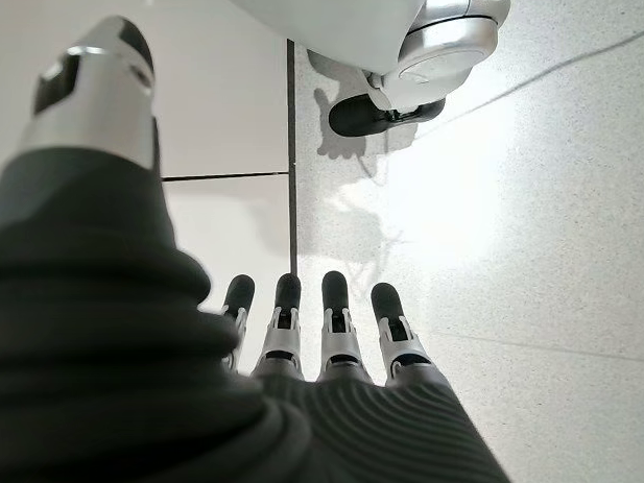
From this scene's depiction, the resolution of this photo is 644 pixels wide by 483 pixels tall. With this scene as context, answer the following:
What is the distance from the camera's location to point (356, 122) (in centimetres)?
57.0

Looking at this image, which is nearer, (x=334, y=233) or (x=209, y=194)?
(x=209, y=194)

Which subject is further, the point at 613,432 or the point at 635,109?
the point at 613,432

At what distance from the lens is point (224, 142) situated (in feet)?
1.224

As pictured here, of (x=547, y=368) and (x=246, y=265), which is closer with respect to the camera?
(x=246, y=265)

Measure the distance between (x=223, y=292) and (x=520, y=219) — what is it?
0.496m

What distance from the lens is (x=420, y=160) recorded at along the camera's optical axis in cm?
59.4

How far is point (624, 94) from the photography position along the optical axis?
51.3 centimetres

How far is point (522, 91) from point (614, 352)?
1.501ft

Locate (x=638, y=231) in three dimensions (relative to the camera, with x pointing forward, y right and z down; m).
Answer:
(0.556, 0.486, -0.019)

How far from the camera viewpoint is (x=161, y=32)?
0.871ft

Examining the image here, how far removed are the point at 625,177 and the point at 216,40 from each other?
619mm

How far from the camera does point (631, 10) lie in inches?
19.13

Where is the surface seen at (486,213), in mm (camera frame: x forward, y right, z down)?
(592, 281, -51)

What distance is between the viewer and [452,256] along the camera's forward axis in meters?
0.621

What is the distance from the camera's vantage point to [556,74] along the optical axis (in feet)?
1.716

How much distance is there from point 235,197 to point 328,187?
27.2 cm

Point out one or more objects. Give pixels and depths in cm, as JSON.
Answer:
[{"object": "floor", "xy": [529, 228], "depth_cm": 58.5}]
